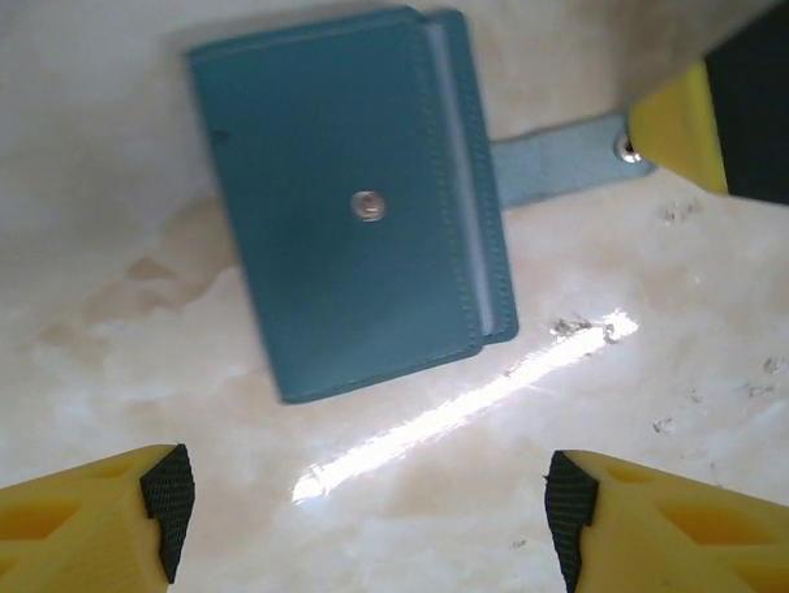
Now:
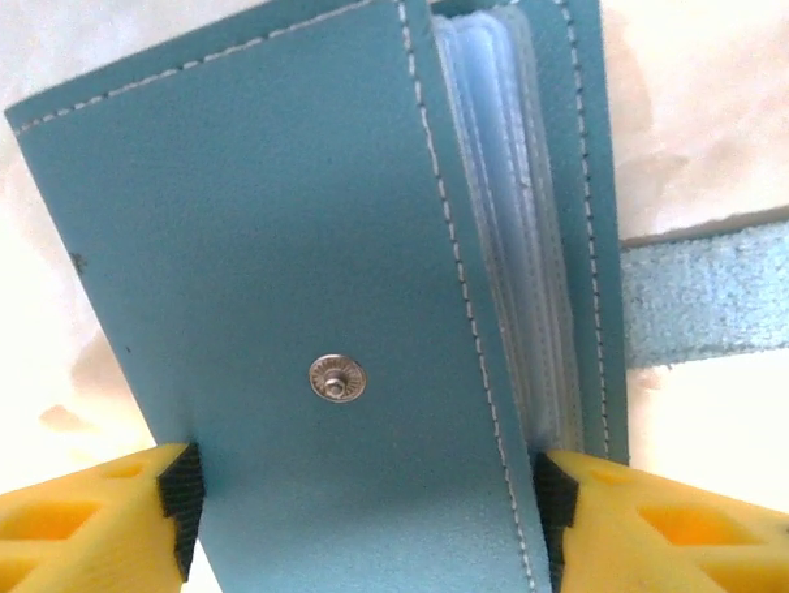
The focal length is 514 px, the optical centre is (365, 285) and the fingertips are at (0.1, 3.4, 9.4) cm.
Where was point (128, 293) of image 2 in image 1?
[250, 156]
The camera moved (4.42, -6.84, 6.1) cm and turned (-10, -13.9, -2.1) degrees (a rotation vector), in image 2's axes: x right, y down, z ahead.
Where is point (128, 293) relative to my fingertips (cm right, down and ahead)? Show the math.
In image 1: (250, 156)
Lens distortion: small
With the camera's turn undone = (250, 156) rotated by (10, 13.9, 2.1) degrees = (380, 57)
Disparity in x = 380 - 128 = 252 px
Pixels from centre = 380 - 365 = 15 px
Depth = (focal length * move right - pixels from centre * move ahead) / disparity = (514 * 4.42 - 15 * 6.1) / 252 = (2271.88 - 91.5) / 252 = 2180.38 / 252 = 8.7 cm
Right of the camera = (x - centre x) * depth / focal length = (128 - 365) * 8.7 / 514 = -4.0 cm
Down from the camera = (y - centre y) * depth / focal length = (293 - 285) * 8.7 / 514 = 0.1 cm
Offset = (right, down, depth) - fingertips = (-4.0, 0.1, 8.7) - (0.1, 3.4, 9.4) = (-4.1, -3.3, -0.7) cm
Is that point where the fingertips would close? no
